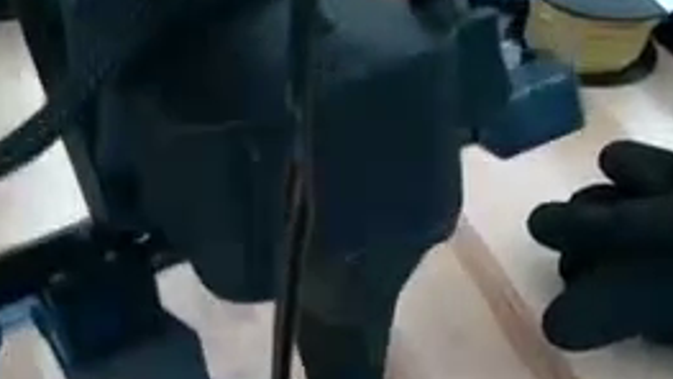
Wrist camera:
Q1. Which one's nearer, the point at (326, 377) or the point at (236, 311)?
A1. point at (326, 377)

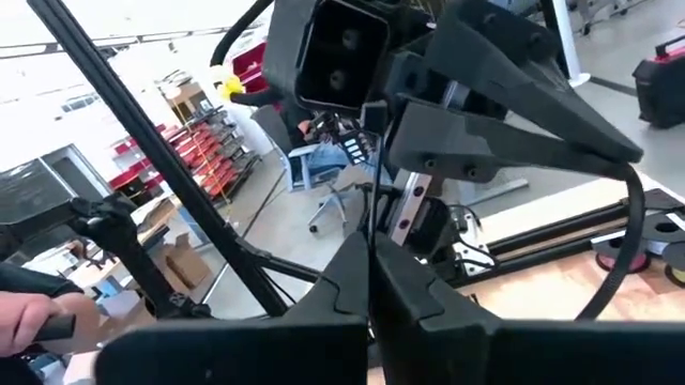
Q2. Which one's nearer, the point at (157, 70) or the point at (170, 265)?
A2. point at (170, 265)

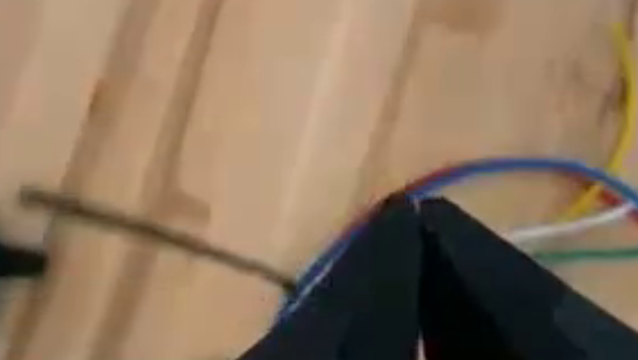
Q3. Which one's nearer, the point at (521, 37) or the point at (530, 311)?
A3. point at (530, 311)

